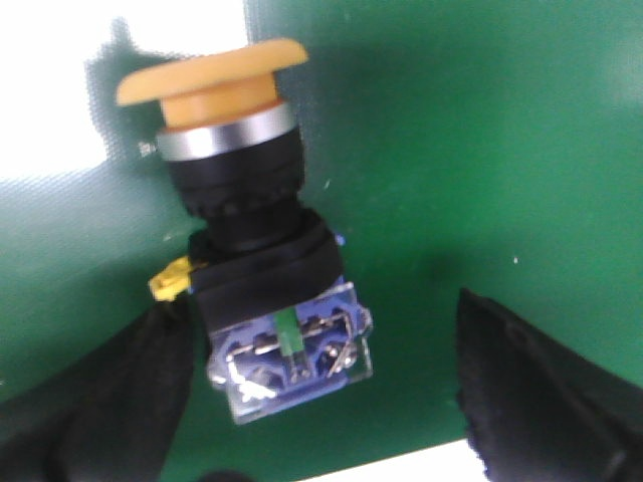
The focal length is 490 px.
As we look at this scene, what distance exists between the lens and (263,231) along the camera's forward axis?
0.351 ft

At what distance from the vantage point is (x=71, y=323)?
0.422ft

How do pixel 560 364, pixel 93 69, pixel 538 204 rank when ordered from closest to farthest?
pixel 560 364 → pixel 93 69 → pixel 538 204

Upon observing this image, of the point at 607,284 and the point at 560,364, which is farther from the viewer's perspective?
the point at 607,284

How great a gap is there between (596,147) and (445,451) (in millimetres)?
104

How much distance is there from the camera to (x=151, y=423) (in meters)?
0.098

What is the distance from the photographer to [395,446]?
155 mm

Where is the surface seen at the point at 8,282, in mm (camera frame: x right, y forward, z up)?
(-78, 123, -16)

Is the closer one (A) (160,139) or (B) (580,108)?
(A) (160,139)

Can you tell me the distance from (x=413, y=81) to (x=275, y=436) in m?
0.108

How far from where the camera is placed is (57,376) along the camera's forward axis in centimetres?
8.5

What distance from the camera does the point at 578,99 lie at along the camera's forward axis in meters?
0.135

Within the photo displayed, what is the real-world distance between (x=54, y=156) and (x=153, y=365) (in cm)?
5.7

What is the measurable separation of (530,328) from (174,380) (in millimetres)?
75

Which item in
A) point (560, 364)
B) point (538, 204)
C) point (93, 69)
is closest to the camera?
point (560, 364)

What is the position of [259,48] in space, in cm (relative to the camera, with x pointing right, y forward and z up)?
(-1.2, 9.8, 3.4)

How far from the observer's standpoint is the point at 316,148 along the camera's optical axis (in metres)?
0.128

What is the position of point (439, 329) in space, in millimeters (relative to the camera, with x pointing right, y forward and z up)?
(35, 146, -33)

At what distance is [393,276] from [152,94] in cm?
7.9

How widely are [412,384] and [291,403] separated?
4.7 centimetres

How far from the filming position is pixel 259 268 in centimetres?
10.7

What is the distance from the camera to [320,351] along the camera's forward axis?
4.73 inches

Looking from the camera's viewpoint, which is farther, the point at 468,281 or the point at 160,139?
the point at 468,281
